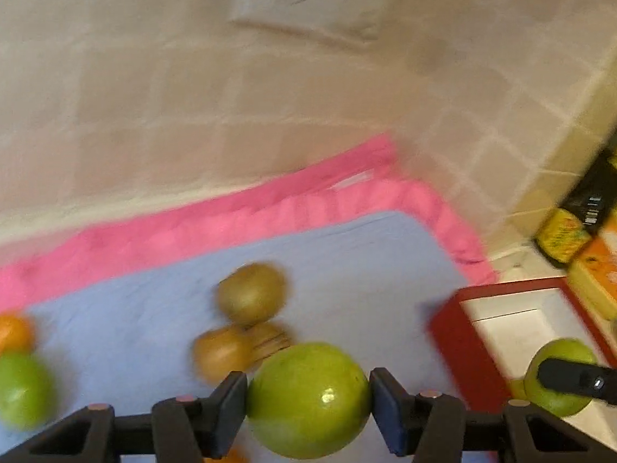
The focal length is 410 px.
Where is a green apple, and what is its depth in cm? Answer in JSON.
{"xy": [307, 400], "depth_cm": 12.9}
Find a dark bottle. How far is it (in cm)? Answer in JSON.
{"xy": [570, 226], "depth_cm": 60.1}
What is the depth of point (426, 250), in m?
0.50
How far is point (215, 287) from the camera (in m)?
0.36
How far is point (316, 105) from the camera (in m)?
0.42
